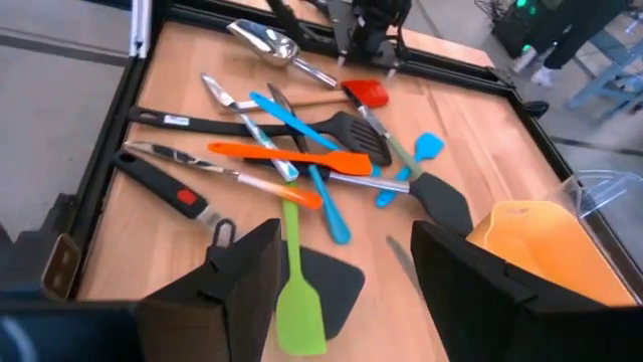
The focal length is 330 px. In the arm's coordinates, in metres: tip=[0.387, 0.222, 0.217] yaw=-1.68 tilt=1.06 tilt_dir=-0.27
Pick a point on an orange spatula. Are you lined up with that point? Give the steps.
Orange spatula: at (286, 156)
Going straight down, the gripper lands at: (259, 359)
Offset right in the picture ≈ 0.004 m
Offset up in the picture ≈ 0.207 m
Picture right, in the arm's axes = (cos(yaw), sin(yaw)) = (cos(-1.68), sin(-1.68)) = (-0.109, -0.994)
Picture up, in the arm's axes = (-sin(yaw), cos(yaw)) = (0.994, -0.109)
Move = offset right × picture right + offset up × picture up = 0.004 × (-0.109, -0.994) + 0.207 × (0.994, -0.109) = (0.205, -0.027) m
Goal = tip + move = (0.387, 0.222) + (0.205, -0.027) = (0.592, 0.195) m
Length of the move = √(0.205² + (-0.027)²) = 0.207 m
Lined up (within 0.02 m)? 0.207 ≥ 0.02, so no
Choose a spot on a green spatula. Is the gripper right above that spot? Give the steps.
Green spatula: at (299, 301)
Going straight down, the gripper lands at: (259, 359)
Offset right in the picture ≈ 0.028 m
Offset up in the picture ≈ 0.043 m
Picture right, in the arm's axes = (cos(yaw), sin(yaw)) = (cos(-1.68), sin(-1.68)) = (-0.109, -0.994)
Picture up, in the arm's axes = (-sin(yaw), cos(yaw)) = (0.994, -0.109)
Move = offset right × picture right + offset up × picture up = 0.028 × (-0.109, -0.994) + 0.043 × (0.994, -0.109) = (0.040, -0.033) m
Goal = tip + move = (0.387, 0.222) + (0.040, -0.033) = (0.427, 0.189) m
Length of the move = √(0.040² + (-0.033)²) = 0.052 m
Lined up (within 0.02 m)? 0.052 ≥ 0.02, so no
